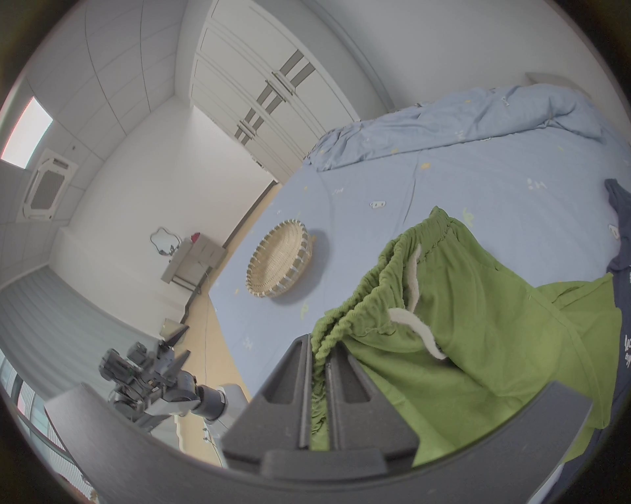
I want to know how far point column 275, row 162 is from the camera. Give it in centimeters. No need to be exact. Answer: 195 centimeters
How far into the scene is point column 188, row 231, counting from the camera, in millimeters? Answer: 3261 millimeters
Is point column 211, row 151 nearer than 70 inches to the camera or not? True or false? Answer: false
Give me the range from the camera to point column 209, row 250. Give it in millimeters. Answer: 3583 millimeters
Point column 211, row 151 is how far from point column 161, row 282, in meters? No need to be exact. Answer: 3.26 meters
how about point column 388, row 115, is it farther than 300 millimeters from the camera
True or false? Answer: true
